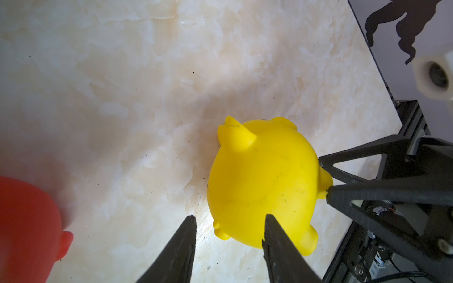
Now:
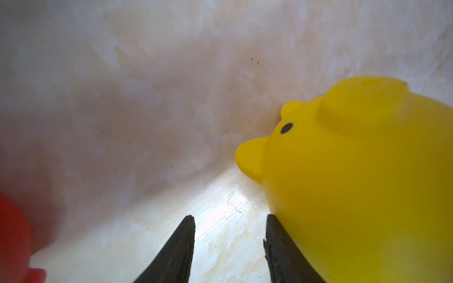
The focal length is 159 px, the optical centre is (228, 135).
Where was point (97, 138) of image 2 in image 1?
[89, 146]
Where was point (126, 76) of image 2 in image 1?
[101, 101]
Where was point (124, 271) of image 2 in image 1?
[127, 234]
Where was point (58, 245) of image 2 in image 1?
[75, 224]
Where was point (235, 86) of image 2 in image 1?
[180, 92]
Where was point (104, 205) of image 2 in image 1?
[102, 191]
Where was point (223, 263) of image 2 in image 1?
[199, 217]
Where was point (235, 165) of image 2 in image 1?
[192, 146]
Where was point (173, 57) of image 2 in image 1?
[131, 81]
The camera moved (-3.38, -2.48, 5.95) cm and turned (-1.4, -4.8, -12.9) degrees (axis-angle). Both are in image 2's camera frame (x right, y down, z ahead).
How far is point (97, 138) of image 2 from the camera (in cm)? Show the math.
Same point in image 1: (89, 146)
Lens distortion: small
With the camera's turn undone = (89, 146) rotated by (1.4, 4.8, 12.9) degrees = (112, 114)
Shift in y = 114 - 138 = -24 px
Pixels from centre = 114 - 135 = -21 px
Depth = (focal length * move down - pixels from centre * move ahead) / shift = (159 * (-2.48) - (-21) * 5.95) / (-24) = (-394.32 - (-124.95)) / (-24) = -269.37 / (-24) = 11.2 cm
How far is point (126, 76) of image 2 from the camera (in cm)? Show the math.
Same point in image 1: (101, 101)
Lens distortion: small
With the camera's turn undone = (101, 101) rotated by (1.4, 4.8, 12.9) degrees = (131, 74)
Shift in x = 131 - 126 = 5 px, too small to triangulate
Estimated depth ≈ 10.6 cm
